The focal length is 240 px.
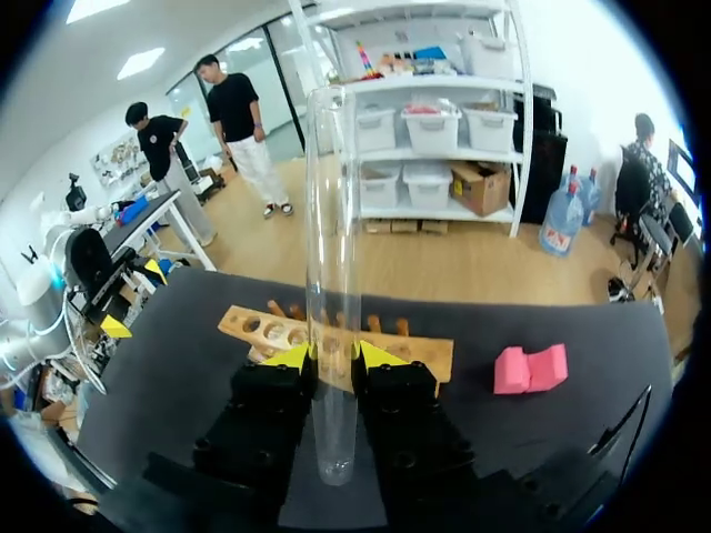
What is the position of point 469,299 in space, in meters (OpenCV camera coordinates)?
(0.676, 0.216, 1.090)

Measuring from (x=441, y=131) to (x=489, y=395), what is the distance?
44.44 inches

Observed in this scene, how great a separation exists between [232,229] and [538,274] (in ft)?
8.716

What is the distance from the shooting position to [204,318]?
0.364 m

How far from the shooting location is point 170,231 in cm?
286.8

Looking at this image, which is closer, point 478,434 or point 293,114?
point 478,434

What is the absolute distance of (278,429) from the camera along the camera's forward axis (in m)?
0.060

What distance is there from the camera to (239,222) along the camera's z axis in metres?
2.341

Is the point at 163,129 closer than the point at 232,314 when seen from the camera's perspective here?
No

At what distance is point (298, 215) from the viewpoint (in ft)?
6.964

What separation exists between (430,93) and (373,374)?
1734 mm

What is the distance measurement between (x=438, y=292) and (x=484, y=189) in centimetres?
65.2

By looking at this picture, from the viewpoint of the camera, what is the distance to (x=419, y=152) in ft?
3.620

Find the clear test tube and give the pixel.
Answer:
(334, 279)

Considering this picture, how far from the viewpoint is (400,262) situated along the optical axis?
139.7 cm

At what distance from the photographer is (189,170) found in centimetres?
319.5

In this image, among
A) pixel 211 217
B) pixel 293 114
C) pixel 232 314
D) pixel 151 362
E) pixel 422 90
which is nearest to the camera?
pixel 232 314

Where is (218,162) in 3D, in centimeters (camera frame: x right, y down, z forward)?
(-209.6, -164.2, 339.4)
